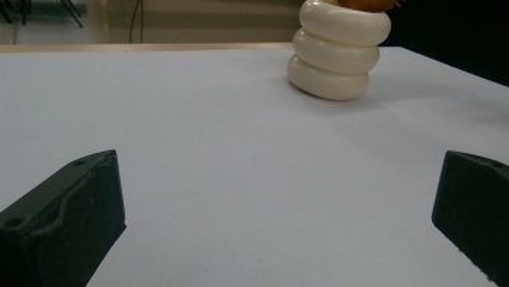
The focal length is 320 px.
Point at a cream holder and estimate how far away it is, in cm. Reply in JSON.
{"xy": [341, 34], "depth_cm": 33.6}
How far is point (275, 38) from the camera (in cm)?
186.2
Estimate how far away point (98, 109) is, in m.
0.279
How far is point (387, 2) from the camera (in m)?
0.347
